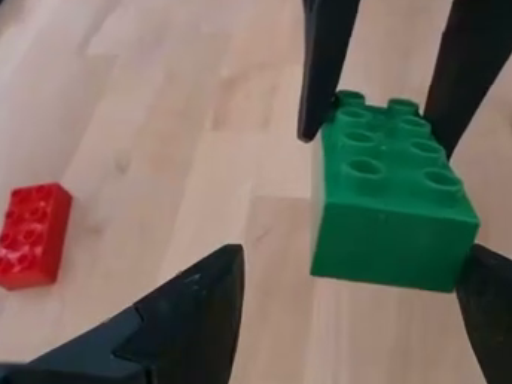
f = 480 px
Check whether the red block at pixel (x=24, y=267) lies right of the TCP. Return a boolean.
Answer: false
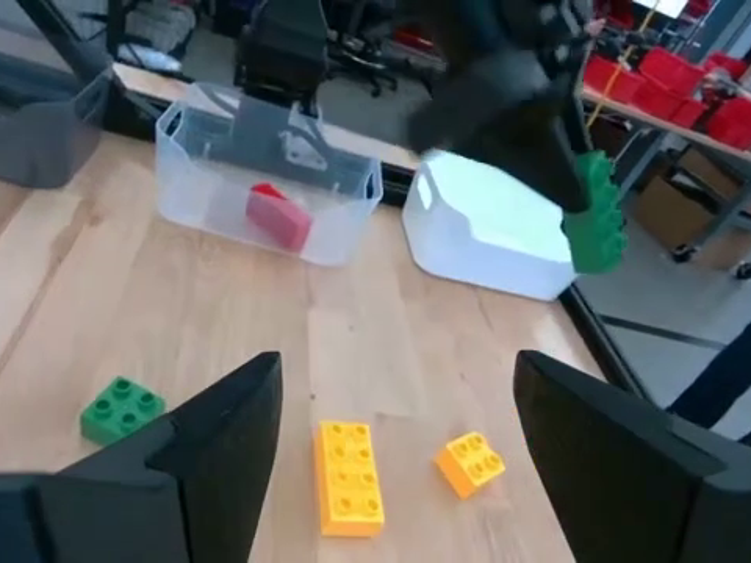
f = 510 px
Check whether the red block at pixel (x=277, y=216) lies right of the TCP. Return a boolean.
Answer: false
